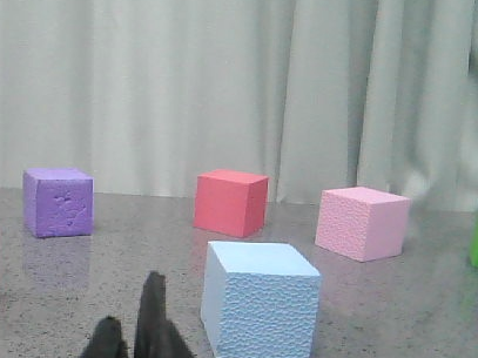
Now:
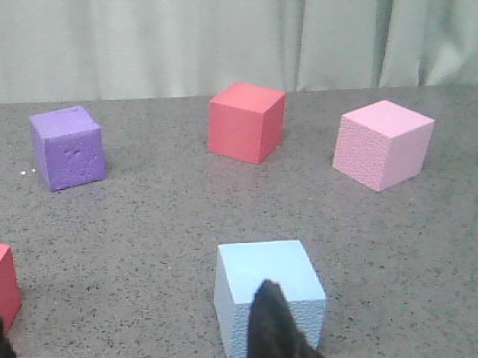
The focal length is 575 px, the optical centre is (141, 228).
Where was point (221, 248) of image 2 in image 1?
[212, 244]
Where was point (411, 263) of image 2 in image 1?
[402, 307]
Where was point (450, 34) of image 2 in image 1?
[415, 163]
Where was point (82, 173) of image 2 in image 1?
[70, 223]
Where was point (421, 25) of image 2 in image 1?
[388, 150]
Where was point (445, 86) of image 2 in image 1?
[415, 208]
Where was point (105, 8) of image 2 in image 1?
[105, 107]
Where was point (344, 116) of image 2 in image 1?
[325, 192]
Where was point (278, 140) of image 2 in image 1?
[262, 223]
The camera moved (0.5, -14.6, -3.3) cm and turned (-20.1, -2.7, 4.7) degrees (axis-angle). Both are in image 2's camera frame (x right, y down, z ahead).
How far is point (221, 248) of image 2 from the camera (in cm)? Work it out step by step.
Same point in image 1: (212, 244)
Lens distortion: small
Without the rotation = (212, 244) rotated by (20.1, 2.7, -4.7) degrees = (237, 27)
Parallax in y = 27 - 248 = -221 px
Pixels from centre = 27 - 228 = -201 px
Depth = (focal length * move down - pixels from centre * move ahead) / parallax = (575 * (-14.6) - (-201) * (-3.3)) / (-221) = (-8395 - 663.3) / (-221) = -9058.3 / (-221) = 41.0 cm
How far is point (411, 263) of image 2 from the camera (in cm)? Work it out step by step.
Same point in image 1: (402, 307)
Lens distortion: small
Without the rotation = (402, 307) rotated by (20.1, 2.7, -4.7) degrees = (439, 78)
Parallax in y = 78 - 263 = -185 px
Pixels from centre = 78 - 228 = -150 px
Depth = (focal length * move down - pixels from centre * move ahead) / parallax = (575 * (-14.6) - (-150) * (-3.3)) / (-185) = (-8395 - 495) / (-185) = -8890 / (-185) = 48.1 cm
